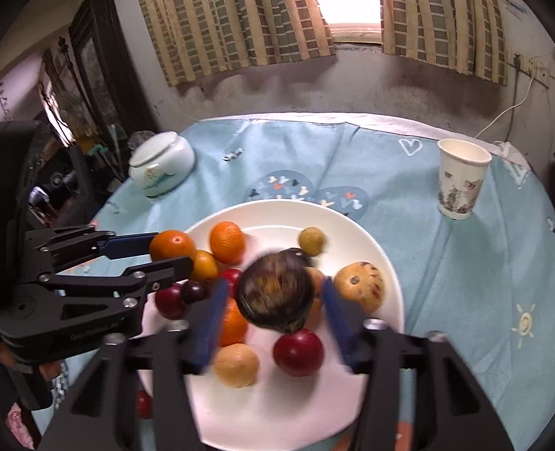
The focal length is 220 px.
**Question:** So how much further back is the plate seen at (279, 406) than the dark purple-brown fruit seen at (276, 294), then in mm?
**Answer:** Looks like 33 millimetres.

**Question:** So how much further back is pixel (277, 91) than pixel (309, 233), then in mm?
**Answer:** Looks like 655 millimetres.

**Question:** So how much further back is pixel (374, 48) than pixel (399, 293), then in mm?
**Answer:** Looks like 407 millimetres.

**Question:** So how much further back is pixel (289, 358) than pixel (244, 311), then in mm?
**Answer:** Looks like 30 millimetres.

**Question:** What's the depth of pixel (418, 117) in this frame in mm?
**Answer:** Pixel (418, 117) sits about 683 millimetres away.

